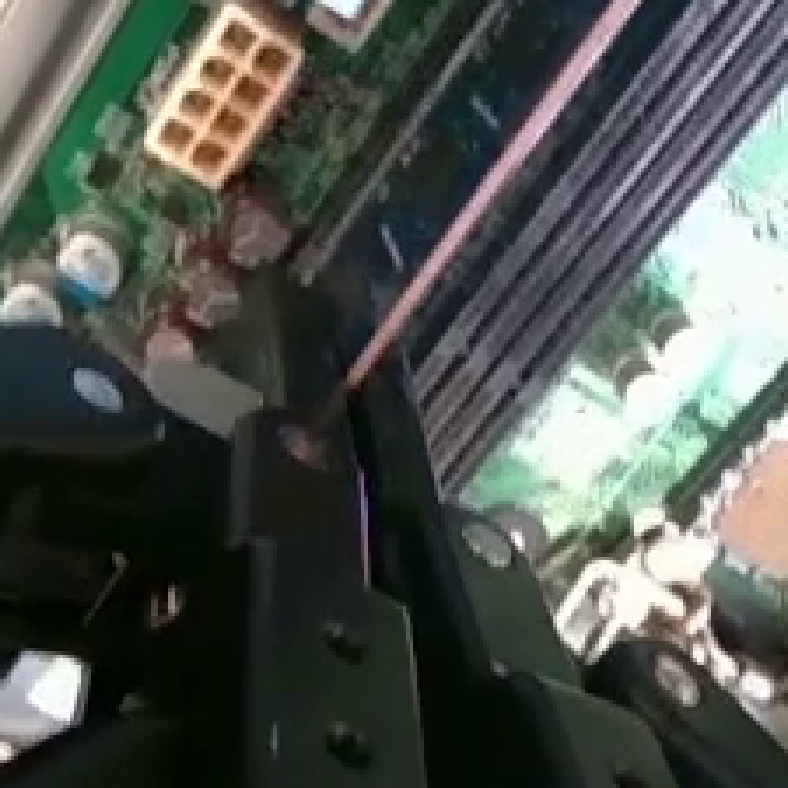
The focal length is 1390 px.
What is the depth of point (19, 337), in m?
0.111
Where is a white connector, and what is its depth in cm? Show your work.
Pixel: (218, 99)
Edge pixels: (179, 172), (274, 12)
Span in pixels = √((274 - 179)² + (172 - 12)²) = 186 px
Actual span ≈ 2.0 cm
Distance = focal length × actual span / span in pixels = 1390 × 2.0 / 186 = 14.9 cm
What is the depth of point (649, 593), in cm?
19.1
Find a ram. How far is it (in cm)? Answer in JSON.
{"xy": [614, 8], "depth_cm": 13.3}
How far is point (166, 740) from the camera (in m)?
0.088
